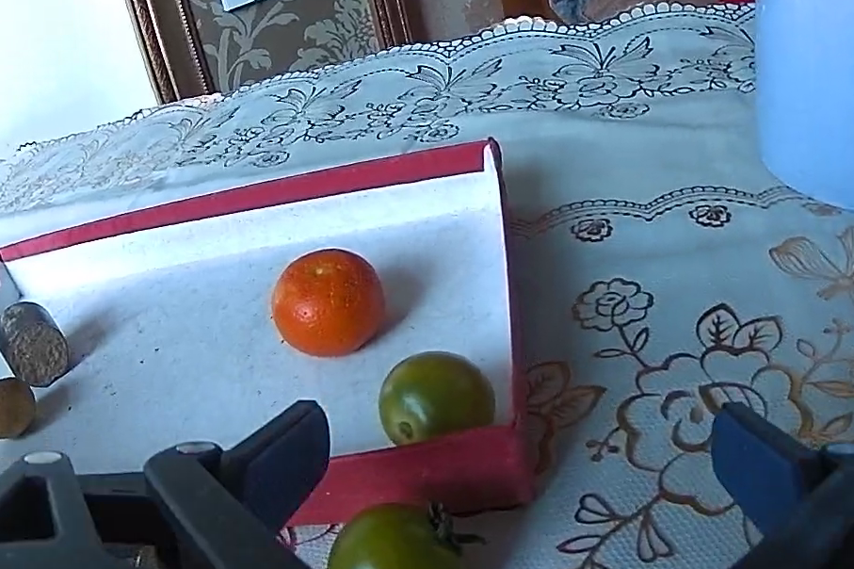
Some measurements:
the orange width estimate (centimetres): 4
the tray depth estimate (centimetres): 33
